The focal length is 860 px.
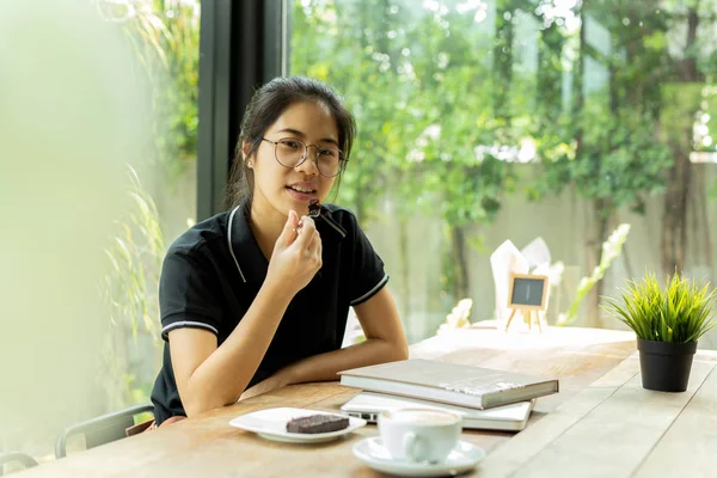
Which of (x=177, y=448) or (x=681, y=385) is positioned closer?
(x=177, y=448)

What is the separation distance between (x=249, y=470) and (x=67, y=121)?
5.42ft

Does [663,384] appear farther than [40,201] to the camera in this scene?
No

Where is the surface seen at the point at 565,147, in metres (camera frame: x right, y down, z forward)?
(0.71, -0.31, 2.94)

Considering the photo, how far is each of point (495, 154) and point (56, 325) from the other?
158 centimetres

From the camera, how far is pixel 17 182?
2.22 metres

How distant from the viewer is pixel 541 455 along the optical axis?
43.1 inches

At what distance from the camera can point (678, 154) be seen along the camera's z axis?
9.18 feet

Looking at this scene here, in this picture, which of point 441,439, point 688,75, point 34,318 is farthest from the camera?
point 688,75

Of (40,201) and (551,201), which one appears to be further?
(551,201)

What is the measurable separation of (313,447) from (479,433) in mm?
252

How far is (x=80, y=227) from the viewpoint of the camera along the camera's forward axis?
96.0 inches

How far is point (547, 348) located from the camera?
2174 millimetres

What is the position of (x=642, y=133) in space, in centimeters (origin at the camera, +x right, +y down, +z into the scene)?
(94, -35, 284)

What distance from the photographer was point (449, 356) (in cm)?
203

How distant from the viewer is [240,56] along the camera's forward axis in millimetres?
3127

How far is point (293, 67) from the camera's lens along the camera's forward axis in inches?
128

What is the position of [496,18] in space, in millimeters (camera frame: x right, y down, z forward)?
(485, -775, 3004)

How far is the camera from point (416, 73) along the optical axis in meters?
3.12

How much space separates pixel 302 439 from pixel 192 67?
6.91 feet

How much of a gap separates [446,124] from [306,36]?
0.65 metres

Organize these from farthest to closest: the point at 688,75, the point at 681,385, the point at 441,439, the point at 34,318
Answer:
1. the point at 688,75
2. the point at 34,318
3. the point at 681,385
4. the point at 441,439

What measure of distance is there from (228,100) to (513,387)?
6.67 feet
